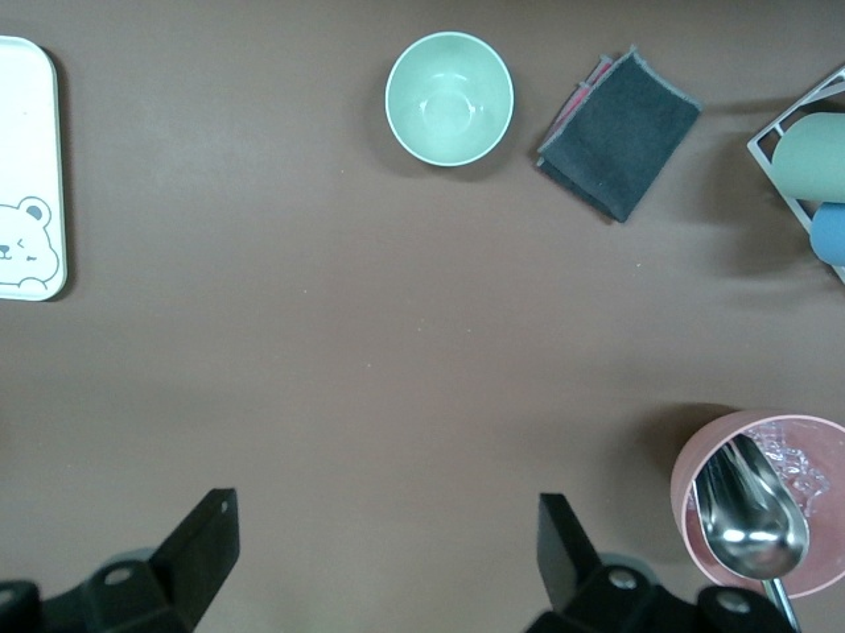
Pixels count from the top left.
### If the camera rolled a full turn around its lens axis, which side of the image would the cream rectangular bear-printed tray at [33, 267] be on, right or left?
Left.

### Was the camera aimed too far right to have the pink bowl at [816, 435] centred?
No.

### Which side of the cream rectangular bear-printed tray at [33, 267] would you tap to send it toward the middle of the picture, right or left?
Left.

